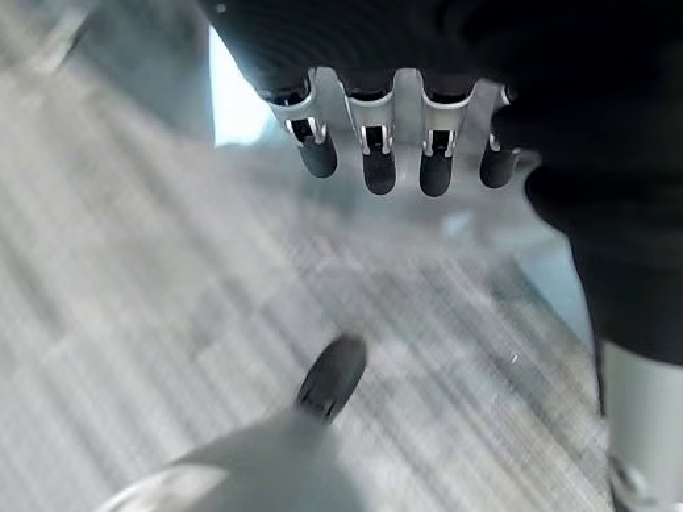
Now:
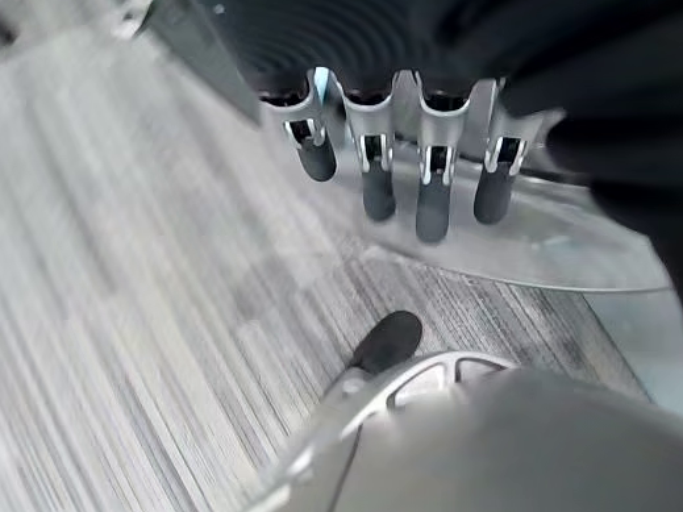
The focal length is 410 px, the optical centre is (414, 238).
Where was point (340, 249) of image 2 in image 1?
[295, 262]
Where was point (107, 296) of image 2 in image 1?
[58, 338]
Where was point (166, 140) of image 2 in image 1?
[104, 174]
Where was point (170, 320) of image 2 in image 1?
[126, 355]
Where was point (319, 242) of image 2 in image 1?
[272, 258]
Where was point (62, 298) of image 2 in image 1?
[9, 346]
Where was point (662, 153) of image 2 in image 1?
on the gripper
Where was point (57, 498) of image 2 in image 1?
out of view
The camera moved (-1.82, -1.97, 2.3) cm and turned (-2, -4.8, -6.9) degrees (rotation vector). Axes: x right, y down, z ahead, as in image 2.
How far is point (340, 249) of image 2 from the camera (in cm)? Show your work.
Same point in image 1: (295, 262)
Lens distortion: small
Without the rotation = (295, 262) rotated by (2, 4.8, 6.9) degrees = (330, 235)
Parallax in y = 235 - 249 = -14 px
Pixels from centre = 235 - 238 = -3 px
Depth = (focal length * move down - pixels from centre * move ahead) / parallax = (410 * (-1.97) - (-3) * 2.3) / (-14) = (-807.7 - (-6.9)) / (-14) = -800.8 / (-14) = 57.2 cm
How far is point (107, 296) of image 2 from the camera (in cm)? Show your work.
Same point in image 1: (58, 338)
Lens distortion: small
Without the rotation = (58, 338) rotated by (2, 4.8, 6.9) degrees = (108, 279)
Parallax in y = 279 - 296 = -17 px
Pixels from centre = 279 - 238 = 41 px
Depth = (focal length * move down - pixels from centre * move ahead) / parallax = (410 * (-1.97) - 41 * 2.3) / (-17) = (-807.7 - 94.3) / (-17) = -902 / (-17) = 53.1 cm
